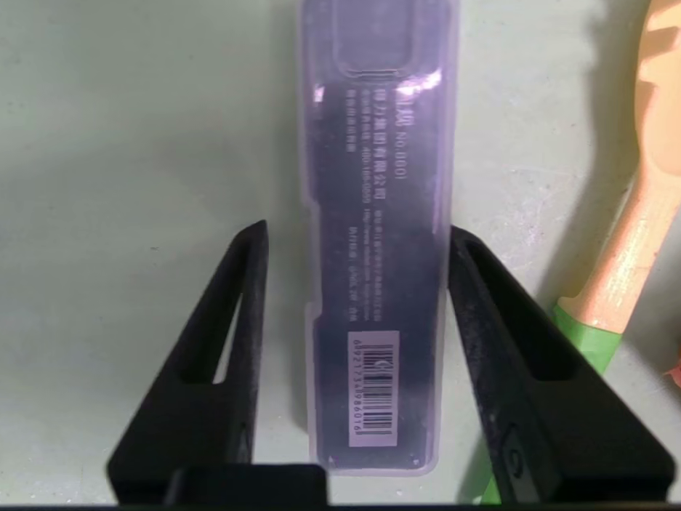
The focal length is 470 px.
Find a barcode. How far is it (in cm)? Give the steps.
Position in the image: (371, 347)
Edges: (349, 388), (397, 388)
Span in the image = 397 - 349 = 48 px
Actual span ≈ 1.2 cm
Depth = focal length · actual span / span in the image = 470 · 1.2 / 48 = 11.8 cm
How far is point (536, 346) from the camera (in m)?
0.10
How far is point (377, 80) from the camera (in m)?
0.11
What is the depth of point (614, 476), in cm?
6.8
